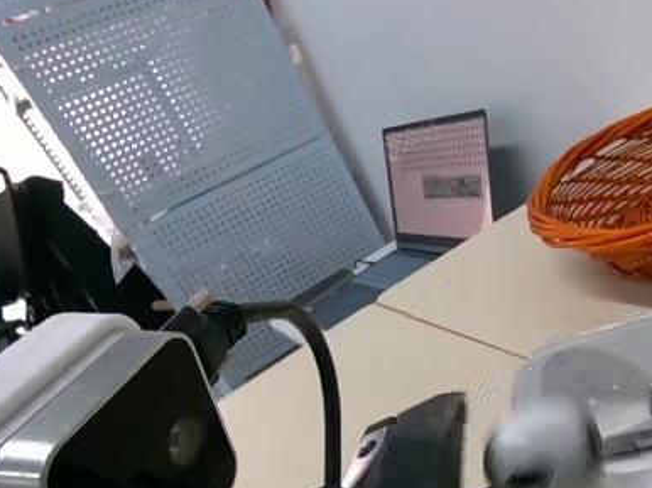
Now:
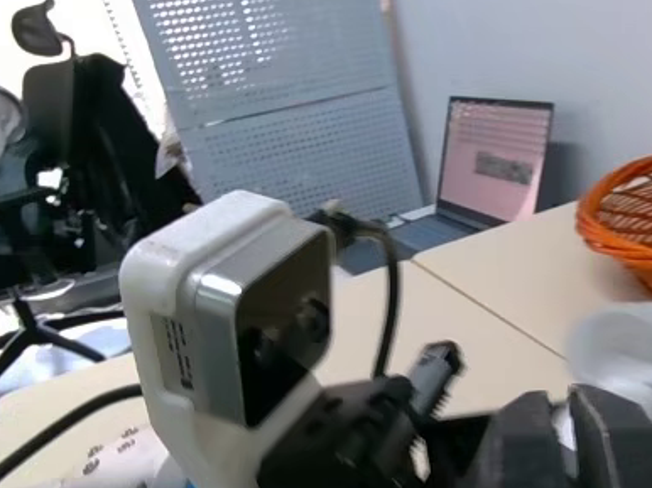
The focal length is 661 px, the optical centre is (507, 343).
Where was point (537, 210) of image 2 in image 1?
[495, 219]
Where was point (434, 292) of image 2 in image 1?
[407, 332]
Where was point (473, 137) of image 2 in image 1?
[415, 163]
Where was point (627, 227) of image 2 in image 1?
[584, 214]
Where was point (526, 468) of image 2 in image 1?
on the gripper
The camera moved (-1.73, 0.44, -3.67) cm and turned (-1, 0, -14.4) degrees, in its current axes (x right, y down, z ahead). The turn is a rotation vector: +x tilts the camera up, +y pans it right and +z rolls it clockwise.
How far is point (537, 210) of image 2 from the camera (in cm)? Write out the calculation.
Match in image 1: (495, 219)
Lens distortion: small
With the camera's turn undone = (495, 219) rotated by (1, 0, 14.4) degrees = (528, 208)
Disparity in x = 528 - 537 = -9 px, too small to triangulate
Depth by eye: about 114.8 cm
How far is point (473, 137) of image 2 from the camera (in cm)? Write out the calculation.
Match in image 1: (415, 163)
Lens distortion: small
With the camera's turn undone = (415, 163) rotated by (1, 0, 14.4) degrees = (464, 133)
Disparity in x = 464 - 473 = -9 px, too small to triangulate
Depth by eye: about 132.4 cm
